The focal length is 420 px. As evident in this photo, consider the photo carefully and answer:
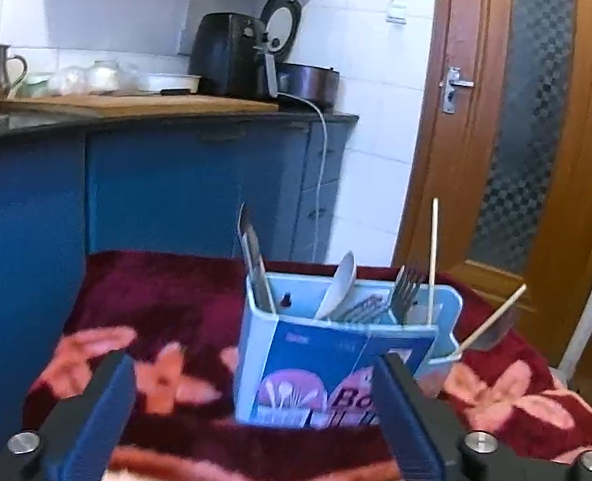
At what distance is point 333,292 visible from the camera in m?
0.336

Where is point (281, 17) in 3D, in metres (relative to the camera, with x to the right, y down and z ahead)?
(-0.041, -0.890, 1.505)

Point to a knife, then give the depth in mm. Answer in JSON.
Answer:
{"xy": [253, 251], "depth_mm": 315}

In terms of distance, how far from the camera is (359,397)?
31.6 centimetres

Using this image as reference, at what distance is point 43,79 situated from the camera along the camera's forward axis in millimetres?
814

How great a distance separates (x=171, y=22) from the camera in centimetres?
127.2

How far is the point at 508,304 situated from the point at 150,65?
4.316 ft

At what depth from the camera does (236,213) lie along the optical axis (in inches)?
42.12

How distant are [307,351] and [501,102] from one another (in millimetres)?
1444

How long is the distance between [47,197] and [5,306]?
0.181m

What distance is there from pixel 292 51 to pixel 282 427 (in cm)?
165.7

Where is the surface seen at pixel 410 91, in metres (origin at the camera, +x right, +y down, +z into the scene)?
(0.454, -0.577, 1.520)

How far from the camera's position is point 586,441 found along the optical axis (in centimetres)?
32.3

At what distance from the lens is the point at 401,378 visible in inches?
3.92

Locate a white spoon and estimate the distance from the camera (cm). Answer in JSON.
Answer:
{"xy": [338, 290], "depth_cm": 33.4}

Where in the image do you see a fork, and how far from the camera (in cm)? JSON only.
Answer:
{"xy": [405, 290], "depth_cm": 30.3}

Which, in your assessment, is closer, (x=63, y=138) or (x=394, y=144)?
(x=63, y=138)

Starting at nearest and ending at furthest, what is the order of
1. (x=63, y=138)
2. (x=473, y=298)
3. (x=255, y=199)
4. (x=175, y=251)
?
1. (x=63, y=138)
2. (x=473, y=298)
3. (x=175, y=251)
4. (x=255, y=199)

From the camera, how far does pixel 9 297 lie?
51.9 cm

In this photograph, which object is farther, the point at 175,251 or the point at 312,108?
the point at 312,108

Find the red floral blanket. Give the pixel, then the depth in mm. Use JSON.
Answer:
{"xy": [158, 326], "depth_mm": 427}
